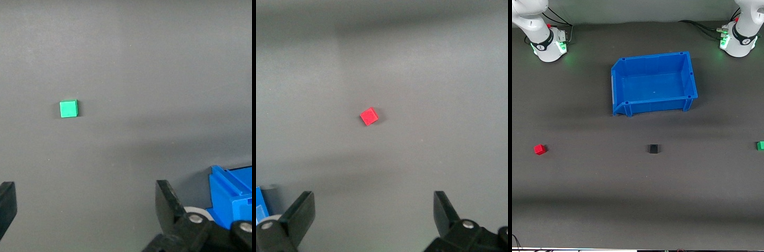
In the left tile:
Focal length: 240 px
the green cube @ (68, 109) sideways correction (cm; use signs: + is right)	-6
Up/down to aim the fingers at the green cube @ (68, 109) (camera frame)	up
